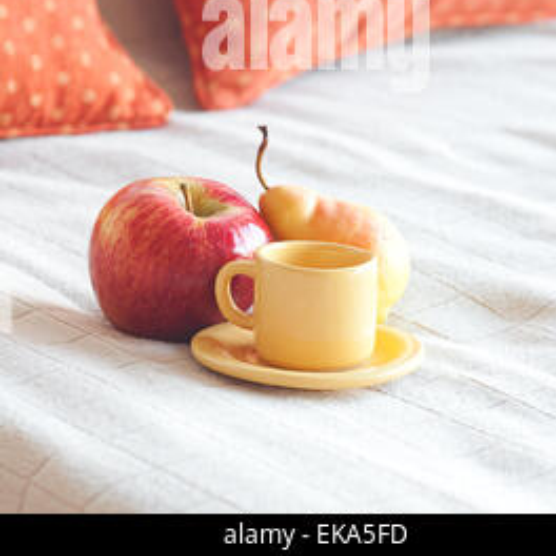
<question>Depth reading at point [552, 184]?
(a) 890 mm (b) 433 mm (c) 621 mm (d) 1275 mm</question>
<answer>d</answer>
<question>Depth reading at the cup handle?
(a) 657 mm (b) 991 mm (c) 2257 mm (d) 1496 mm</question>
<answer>b</answer>
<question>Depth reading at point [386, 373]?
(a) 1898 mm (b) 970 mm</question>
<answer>b</answer>
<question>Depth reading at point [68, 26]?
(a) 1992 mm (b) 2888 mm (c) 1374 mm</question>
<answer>c</answer>
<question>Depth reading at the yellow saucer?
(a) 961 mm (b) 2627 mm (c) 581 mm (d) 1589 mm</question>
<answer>a</answer>
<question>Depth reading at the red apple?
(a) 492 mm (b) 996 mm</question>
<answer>b</answer>
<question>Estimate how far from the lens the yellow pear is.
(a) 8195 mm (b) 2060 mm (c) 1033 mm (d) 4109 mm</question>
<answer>c</answer>
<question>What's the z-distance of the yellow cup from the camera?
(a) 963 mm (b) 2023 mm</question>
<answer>a</answer>
